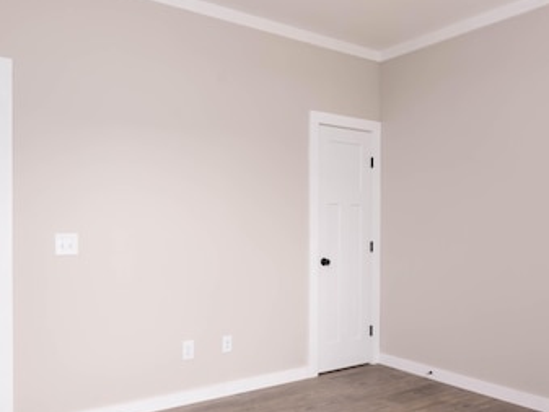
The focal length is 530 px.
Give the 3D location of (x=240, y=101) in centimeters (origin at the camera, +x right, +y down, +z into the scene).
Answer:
(-25, -75, 395)

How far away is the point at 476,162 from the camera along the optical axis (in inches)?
159

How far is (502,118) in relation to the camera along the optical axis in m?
3.90

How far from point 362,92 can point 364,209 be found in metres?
1.01

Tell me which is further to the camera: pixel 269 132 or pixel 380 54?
pixel 380 54

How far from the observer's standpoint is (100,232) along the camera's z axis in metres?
3.26

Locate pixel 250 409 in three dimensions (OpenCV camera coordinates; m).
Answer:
(-0.17, 1.38, 3.46)

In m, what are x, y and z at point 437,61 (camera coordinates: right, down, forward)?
(1.28, -1.13, 4.37)

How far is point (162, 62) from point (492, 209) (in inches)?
100

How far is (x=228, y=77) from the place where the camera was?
3.91 m

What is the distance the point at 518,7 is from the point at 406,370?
285cm

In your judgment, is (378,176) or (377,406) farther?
(378,176)

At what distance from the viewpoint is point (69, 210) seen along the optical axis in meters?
3.15

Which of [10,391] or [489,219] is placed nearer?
[10,391]

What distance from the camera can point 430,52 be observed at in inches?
174

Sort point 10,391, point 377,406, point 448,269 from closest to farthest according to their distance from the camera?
point 10,391, point 377,406, point 448,269

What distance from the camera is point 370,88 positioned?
4.77m

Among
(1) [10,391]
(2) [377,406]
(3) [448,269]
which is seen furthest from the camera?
(3) [448,269]

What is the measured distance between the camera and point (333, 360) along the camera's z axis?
4.37 m

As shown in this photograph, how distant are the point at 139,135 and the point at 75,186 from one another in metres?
0.53

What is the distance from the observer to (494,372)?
380 centimetres

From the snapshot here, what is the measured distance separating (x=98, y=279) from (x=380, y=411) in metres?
2.04

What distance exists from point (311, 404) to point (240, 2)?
283 centimetres
